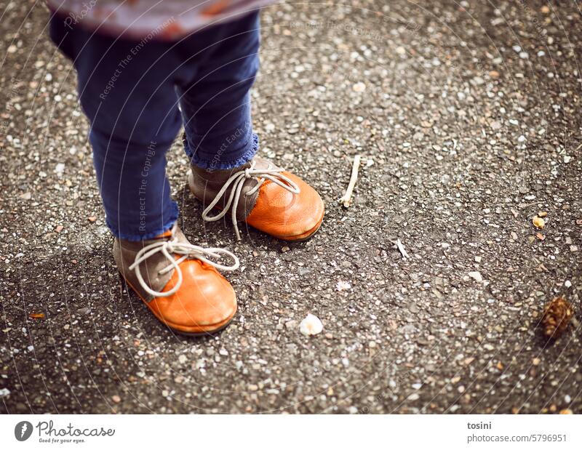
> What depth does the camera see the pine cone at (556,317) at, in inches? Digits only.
29.2
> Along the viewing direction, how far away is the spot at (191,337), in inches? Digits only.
29.5
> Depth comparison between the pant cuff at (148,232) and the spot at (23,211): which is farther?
spot at (23,211)
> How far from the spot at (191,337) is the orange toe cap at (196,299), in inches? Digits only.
1.5
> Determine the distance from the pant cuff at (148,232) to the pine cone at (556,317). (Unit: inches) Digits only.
14.8
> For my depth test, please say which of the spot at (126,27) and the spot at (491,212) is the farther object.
spot at (491,212)
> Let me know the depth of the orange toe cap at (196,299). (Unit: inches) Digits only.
28.9
